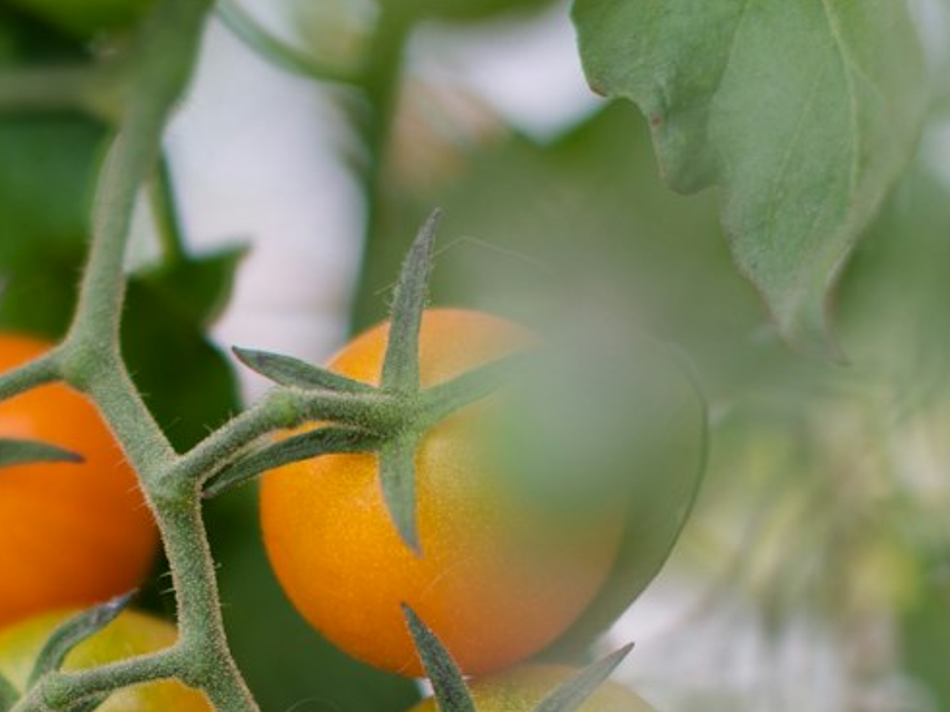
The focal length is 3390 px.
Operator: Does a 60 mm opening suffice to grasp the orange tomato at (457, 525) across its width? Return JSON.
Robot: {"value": true}
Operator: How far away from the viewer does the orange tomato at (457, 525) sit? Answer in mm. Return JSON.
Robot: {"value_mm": 255}
